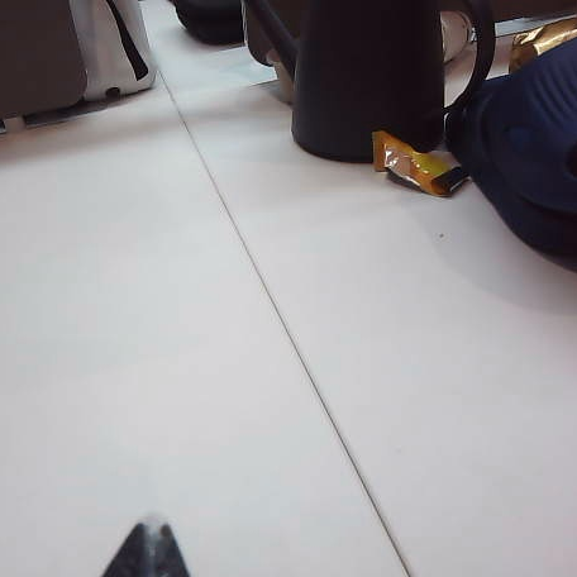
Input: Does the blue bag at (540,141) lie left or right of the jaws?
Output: For alignment with the blue bag at (540,141), the direction of travel is right.
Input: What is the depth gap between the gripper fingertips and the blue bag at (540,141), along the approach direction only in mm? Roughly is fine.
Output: Looking down the gripper's axis, the fingertips are behind the blue bag at (540,141) by 304 mm.
